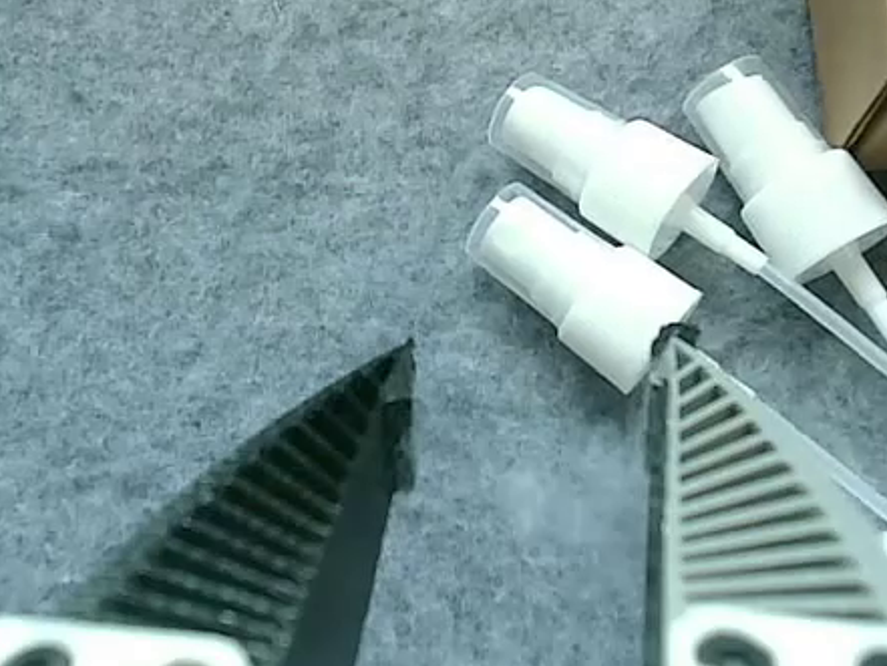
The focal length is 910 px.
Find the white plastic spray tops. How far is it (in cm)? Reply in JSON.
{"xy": [602, 172], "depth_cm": 16.6}
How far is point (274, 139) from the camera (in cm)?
20.0
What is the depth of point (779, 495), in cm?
9.5
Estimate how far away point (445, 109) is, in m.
0.196
